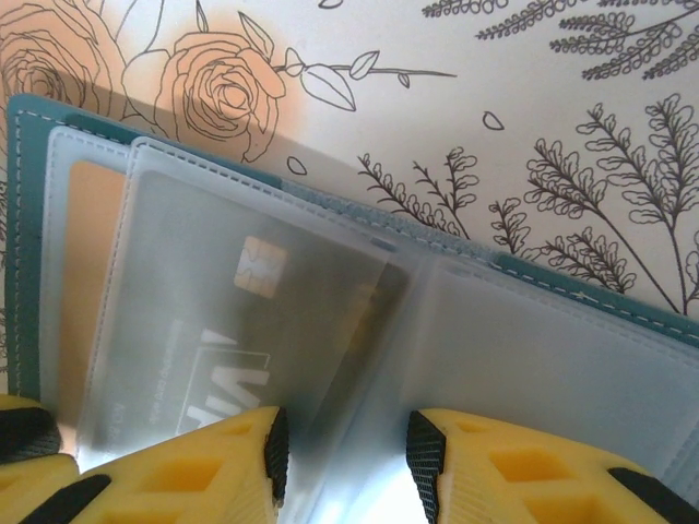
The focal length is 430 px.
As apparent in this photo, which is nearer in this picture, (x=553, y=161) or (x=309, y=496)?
(x=553, y=161)

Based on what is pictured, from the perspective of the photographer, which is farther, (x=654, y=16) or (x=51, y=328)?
(x=51, y=328)

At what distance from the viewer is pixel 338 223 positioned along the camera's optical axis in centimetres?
7.8

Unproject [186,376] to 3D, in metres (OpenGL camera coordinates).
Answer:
(-0.036, -0.025, -0.092)

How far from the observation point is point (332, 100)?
80 mm

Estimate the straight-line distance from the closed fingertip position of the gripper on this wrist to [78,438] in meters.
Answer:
0.071

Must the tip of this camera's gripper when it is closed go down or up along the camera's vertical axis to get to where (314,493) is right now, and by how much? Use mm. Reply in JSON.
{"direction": "down", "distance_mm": 18}

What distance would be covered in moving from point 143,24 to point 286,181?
0.042 m

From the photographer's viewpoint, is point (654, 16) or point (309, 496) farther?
point (309, 496)

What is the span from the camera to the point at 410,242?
0.254 feet

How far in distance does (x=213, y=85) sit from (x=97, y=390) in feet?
0.240

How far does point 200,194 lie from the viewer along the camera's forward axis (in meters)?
0.079

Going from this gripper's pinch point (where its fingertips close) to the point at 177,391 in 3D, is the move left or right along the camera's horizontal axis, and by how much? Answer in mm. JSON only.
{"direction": "left", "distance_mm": 40}

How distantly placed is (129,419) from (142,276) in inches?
1.45

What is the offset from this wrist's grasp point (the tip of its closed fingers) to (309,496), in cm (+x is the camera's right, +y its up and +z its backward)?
(-1.1, -1.9, -0.5)

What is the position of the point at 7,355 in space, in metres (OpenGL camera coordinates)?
(-0.086, -0.023, -0.105)

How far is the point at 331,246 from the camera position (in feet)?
0.258

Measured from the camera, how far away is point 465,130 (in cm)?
7.7

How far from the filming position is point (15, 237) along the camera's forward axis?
3.65 inches

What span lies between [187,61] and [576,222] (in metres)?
0.081

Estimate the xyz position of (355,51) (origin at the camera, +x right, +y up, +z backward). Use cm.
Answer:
(0.1, 3.8, -7.7)

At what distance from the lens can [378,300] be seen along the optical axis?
0.080 metres

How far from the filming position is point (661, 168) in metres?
0.073

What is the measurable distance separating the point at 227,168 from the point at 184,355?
0.134 ft

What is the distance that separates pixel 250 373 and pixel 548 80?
8.0cm
